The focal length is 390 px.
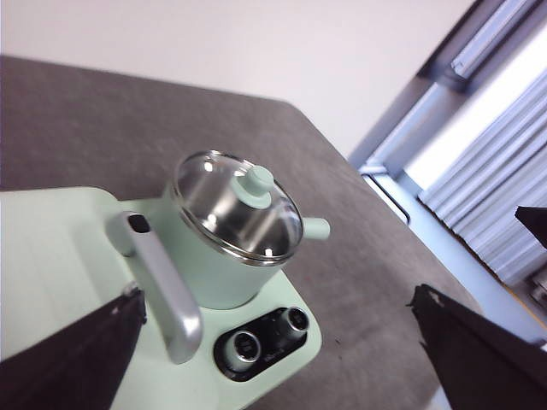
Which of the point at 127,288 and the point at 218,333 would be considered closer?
the point at 127,288

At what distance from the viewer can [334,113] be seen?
1407 millimetres

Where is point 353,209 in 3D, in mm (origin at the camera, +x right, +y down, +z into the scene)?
(169, 10, 892)

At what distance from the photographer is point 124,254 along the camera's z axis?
35.3 cm

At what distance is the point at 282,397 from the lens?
17.62 inches

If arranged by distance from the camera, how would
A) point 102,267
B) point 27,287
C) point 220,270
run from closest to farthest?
point 27,287 → point 102,267 → point 220,270

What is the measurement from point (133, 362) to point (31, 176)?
0.31 m

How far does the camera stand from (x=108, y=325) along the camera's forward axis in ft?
0.33

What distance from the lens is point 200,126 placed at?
0.78 m

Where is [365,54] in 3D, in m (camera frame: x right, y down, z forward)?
(0.275, -0.487, 1.254)

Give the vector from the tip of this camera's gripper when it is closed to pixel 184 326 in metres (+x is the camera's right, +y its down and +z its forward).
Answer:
(-0.075, 0.064, 0.178)

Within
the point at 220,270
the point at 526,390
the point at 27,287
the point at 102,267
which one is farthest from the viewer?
the point at 220,270

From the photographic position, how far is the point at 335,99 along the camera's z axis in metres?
1.34

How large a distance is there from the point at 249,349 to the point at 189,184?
0.17 m

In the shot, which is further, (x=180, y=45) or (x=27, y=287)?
(x=180, y=45)

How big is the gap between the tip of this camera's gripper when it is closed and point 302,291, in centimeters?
48.9

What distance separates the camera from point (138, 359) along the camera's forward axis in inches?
11.62

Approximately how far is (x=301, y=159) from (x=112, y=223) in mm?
626

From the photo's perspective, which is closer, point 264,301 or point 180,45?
point 264,301

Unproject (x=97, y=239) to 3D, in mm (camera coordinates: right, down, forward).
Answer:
(-165, 31, 352)

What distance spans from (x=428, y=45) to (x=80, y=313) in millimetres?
1538

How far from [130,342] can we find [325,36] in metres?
1.09

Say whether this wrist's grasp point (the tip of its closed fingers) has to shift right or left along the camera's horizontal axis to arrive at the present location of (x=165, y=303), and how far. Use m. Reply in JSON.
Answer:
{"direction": "left", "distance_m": 0.092}

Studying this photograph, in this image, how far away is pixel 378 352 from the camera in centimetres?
59.3

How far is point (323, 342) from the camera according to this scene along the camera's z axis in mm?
544

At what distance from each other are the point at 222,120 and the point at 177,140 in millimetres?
176

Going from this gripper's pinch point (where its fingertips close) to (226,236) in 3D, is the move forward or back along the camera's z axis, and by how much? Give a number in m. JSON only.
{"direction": "forward", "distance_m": 0.234}
